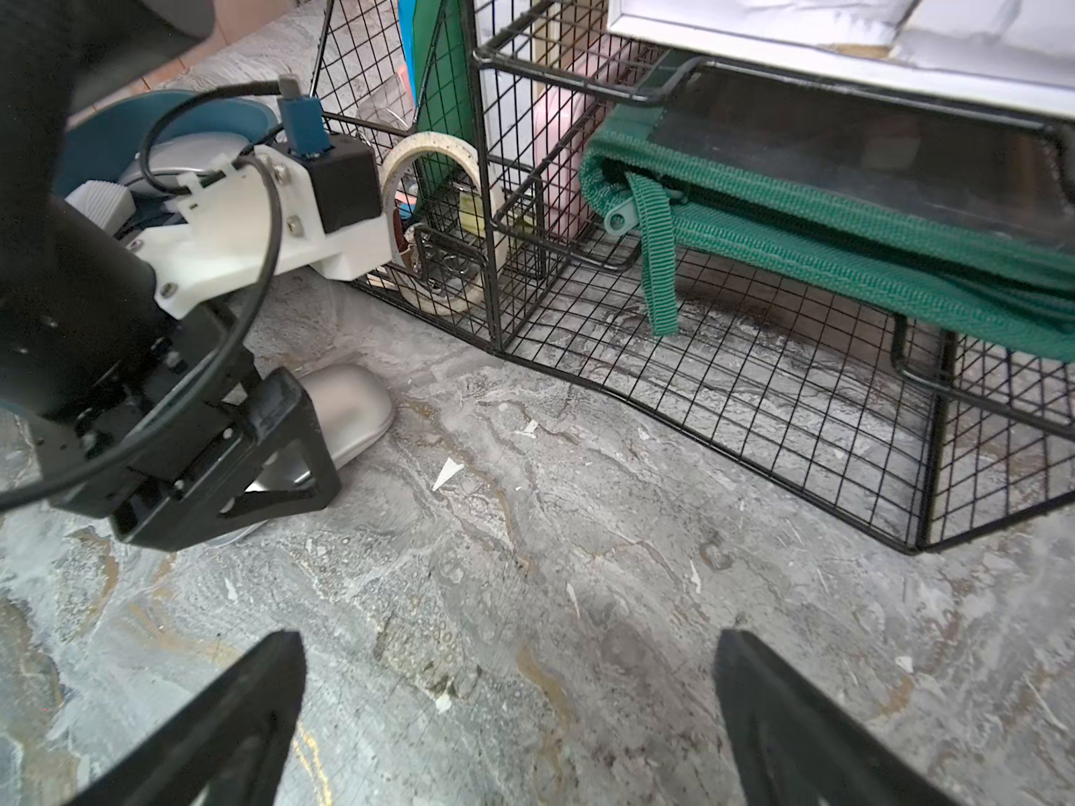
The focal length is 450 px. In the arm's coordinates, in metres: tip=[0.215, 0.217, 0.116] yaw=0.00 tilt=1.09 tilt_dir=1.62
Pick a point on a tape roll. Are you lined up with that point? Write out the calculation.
Tape roll: at (420, 297)
Going straight down, the gripper lands at: (541, 698)
Offset right in the image: about -0.071 m
Offset up in the image: about 0.200 m
Image right, in the arm's axes = (cos(yaw), sin(yaw)) = (cos(0.00), sin(0.00)) = (1.000, 0.000)
Image up, in the arm's axes = (-sin(yaw), cos(yaw)) = (0.000, 1.000)
Move = offset right * image right + offset up * image up = -0.071 * (1.000, 0.000) + 0.200 * (0.000, 1.000) = (-0.071, 0.200) m
New position = tip + move = (0.215, 0.217) + (-0.071, 0.200) = (0.144, 0.417) m
Length of the move = sqrt((-0.071)^2 + 0.200^2) = 0.212 m
Lined up (within 0.02 m)? 0.212 >= 0.02, so no
